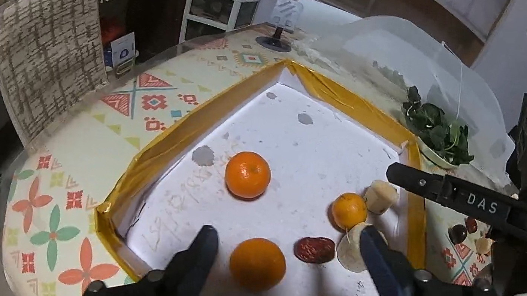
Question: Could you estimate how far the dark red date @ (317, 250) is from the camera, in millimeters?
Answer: 164 mm

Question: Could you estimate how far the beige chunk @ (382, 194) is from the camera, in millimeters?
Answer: 216 mm

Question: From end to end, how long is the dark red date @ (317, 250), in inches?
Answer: 1.2 in

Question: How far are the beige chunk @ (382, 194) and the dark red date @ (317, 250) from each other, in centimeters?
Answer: 9.5 cm

